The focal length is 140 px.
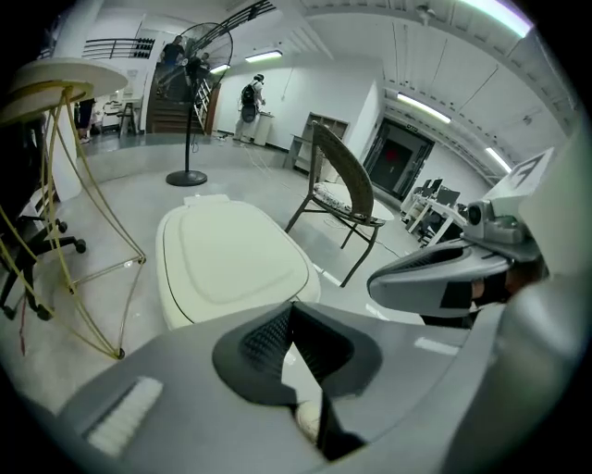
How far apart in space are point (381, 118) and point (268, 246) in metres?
5.597

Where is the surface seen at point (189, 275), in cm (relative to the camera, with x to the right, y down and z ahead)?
(-12.5, 4.8, 14.2)

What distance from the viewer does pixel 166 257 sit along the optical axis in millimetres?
147

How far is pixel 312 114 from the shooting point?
2.396 m

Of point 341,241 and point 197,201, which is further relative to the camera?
point 341,241

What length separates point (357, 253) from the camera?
107.4 cm

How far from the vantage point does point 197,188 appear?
1.104 m

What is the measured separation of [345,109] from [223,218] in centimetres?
324.1

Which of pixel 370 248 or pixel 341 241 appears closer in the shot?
pixel 370 248

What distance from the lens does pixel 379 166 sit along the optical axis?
4.322 meters

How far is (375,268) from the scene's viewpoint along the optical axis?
979 millimetres

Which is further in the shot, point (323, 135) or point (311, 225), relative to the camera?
point (311, 225)

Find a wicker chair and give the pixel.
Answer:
(348, 194)

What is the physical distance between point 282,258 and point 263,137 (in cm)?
375.1

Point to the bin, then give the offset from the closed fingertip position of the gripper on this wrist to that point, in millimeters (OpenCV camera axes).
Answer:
[231,255], offset (-94, -25, 75)

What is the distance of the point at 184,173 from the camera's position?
115.1 cm

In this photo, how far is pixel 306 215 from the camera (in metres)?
1.325

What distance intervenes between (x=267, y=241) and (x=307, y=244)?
74.8 centimetres

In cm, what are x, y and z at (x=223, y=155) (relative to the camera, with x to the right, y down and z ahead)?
(-99.4, -114.1, 172.0)
